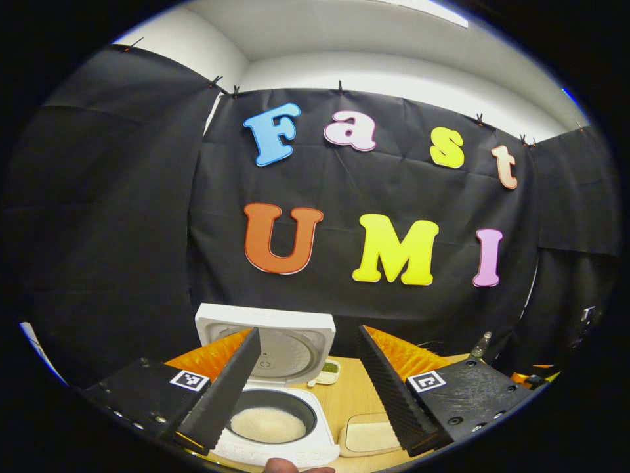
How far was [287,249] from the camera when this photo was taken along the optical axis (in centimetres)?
79.1

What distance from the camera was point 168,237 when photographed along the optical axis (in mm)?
663

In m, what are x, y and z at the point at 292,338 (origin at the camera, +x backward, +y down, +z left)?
(-0.291, 0.181, 0.036)

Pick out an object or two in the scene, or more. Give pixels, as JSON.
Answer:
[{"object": "rice cooker", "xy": [278, 427]}]

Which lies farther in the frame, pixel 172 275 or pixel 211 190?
pixel 211 190

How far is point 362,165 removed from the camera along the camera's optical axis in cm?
76.8

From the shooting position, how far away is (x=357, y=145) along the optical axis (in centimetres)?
76.1

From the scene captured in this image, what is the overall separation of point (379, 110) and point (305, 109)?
33.5 centimetres

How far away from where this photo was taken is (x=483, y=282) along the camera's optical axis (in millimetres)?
663

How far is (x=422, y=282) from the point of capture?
0.746m

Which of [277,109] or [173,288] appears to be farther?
[277,109]

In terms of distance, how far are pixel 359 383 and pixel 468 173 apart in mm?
1033

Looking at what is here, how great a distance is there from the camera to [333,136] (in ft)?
2.522

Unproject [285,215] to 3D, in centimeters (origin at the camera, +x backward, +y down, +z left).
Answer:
(-79.4, -9.3, 11.5)

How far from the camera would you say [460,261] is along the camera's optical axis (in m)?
0.712

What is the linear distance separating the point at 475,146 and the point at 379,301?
94.3 cm

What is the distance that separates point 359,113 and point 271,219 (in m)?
0.646
